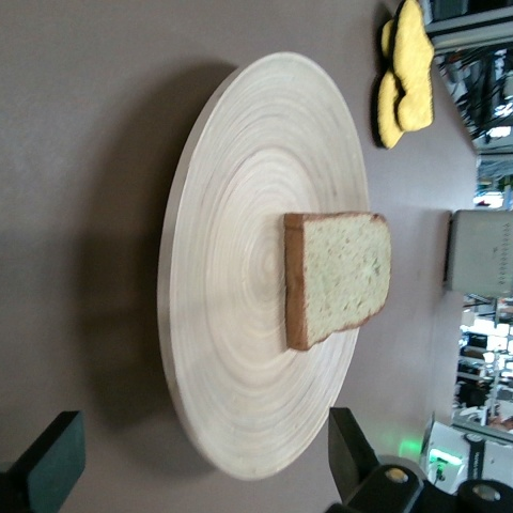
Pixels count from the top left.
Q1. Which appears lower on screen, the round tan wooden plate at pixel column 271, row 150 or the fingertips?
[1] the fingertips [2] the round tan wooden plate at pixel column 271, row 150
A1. [1]

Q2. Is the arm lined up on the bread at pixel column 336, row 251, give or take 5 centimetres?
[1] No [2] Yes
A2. [1]

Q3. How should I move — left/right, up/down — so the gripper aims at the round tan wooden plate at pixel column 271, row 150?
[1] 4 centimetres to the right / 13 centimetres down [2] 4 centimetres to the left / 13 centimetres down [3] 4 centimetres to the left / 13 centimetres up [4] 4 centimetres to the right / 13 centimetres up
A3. [4]

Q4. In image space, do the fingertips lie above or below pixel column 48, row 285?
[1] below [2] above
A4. [1]

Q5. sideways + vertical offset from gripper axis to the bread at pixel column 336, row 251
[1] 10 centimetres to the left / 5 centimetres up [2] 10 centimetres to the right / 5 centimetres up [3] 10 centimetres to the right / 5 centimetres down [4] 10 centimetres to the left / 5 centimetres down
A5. [2]

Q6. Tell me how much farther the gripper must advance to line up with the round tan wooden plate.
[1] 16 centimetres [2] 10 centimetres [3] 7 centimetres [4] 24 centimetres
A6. [1]

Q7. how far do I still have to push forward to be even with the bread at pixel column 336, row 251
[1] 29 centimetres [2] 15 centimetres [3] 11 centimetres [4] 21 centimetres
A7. [4]

